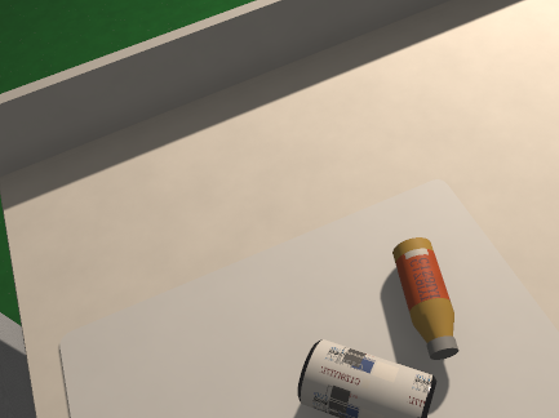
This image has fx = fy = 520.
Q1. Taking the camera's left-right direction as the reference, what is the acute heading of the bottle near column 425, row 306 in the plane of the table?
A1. 83°

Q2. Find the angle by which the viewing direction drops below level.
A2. 52°

